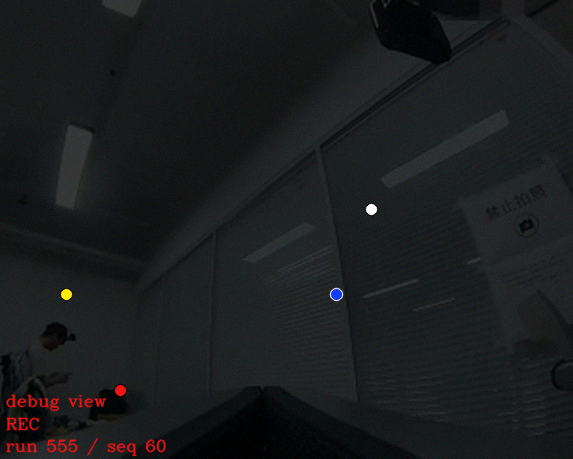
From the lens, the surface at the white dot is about 1147 millimetres away.
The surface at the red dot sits 3038 millimetres from the camera.
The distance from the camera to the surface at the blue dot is 1137 millimetres.
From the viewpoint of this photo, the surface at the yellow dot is 3073 millimetres away.
